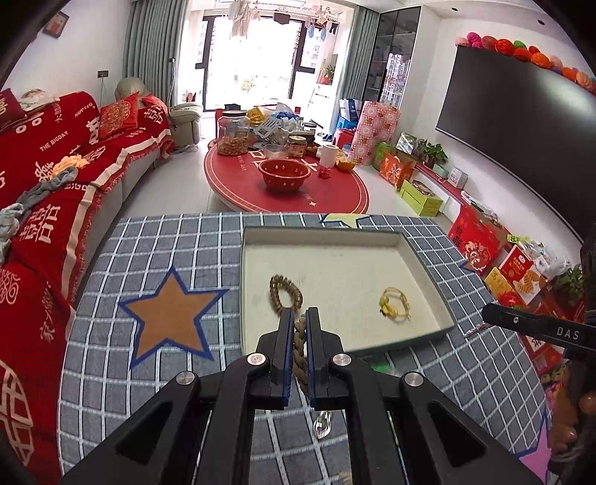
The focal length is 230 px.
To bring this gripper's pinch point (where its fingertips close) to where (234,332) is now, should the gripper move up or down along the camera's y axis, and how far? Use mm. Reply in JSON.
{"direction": "down", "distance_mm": 57}

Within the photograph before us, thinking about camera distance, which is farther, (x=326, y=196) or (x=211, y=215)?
(x=326, y=196)

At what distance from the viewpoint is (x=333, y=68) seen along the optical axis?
316.3cm

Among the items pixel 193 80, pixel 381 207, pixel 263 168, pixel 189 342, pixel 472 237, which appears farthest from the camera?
pixel 193 80

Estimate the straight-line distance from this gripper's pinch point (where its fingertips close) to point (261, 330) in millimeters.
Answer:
149

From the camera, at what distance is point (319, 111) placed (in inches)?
141.55

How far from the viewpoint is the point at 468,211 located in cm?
132.8

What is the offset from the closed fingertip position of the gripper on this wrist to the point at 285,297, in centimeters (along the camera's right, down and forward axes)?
(-1.9, 2.2, 17.3)

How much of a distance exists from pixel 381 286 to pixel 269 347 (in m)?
0.296

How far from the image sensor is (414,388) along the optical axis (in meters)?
0.055

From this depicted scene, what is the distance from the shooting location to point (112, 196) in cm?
88.3

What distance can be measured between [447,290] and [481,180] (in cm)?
193.8

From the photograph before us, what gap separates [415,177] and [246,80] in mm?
3622

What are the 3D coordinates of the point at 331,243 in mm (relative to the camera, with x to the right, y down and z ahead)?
(53, -22, 396)

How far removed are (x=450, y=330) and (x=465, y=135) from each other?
2126 millimetres

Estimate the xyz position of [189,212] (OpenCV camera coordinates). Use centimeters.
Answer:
(-71.6, -27.4, 133.7)

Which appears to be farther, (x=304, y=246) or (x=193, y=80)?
(x=193, y=80)

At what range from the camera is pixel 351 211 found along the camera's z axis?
74.9cm

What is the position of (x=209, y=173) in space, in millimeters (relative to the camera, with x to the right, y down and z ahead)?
(-359, -324, 821)

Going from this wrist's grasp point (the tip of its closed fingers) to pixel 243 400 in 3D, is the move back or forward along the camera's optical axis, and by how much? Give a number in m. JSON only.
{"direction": "back", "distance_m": 0.077}

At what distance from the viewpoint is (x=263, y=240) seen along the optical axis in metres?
0.369

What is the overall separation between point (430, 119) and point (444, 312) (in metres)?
2.619

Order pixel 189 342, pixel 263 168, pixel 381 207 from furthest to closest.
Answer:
pixel 381 207
pixel 263 168
pixel 189 342

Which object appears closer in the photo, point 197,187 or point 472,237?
point 472,237

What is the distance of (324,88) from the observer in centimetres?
338.1

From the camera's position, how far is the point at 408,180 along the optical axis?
2077mm

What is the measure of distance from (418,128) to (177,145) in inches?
105.83
